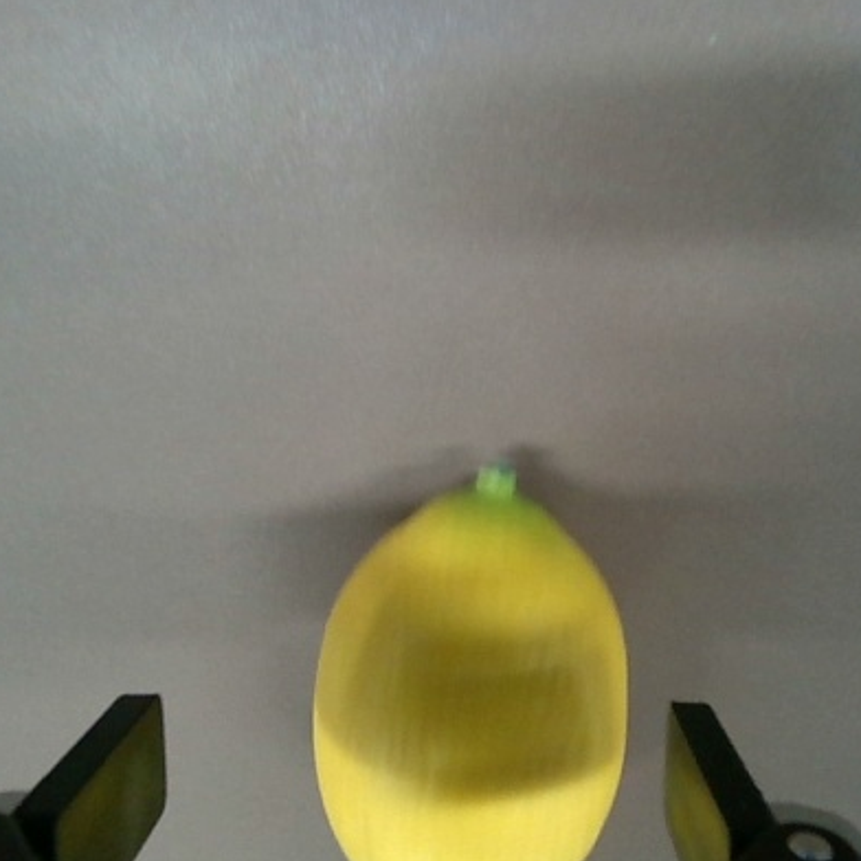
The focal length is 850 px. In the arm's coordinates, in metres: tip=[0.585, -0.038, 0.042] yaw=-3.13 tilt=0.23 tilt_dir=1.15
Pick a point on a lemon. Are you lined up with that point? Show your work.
Lemon: pixel (471, 666)
Where the gripper would land: (416, 744)
Error right in the picture ≈ 0.011 m
Error up in the picture ≈ 0.022 m
Picture right, in the arm's axes = (cos(yaw), sin(yaw)) = (cos(-3.13), sin(-3.13)) = (-1.000, -0.012)
Picture up, in the arm's axes = (-sin(yaw), cos(yaw)) = (0.012, -1.000)
Move = error right * picture right + error up * picture up = 0.011 * (-1.000, -0.012) + 0.022 * (0.012, -1.000) = (-0.011, -0.022) m
Target = tip + move = (0.585, -0.038) + (-0.011, -0.022) = (0.574, -0.060) m
Distance to move = sqrt((-0.011)^2 + (-0.022)^2) = 0.025 m
Lined up (within 0.02 m)? 0.025 >= 0.02, so no
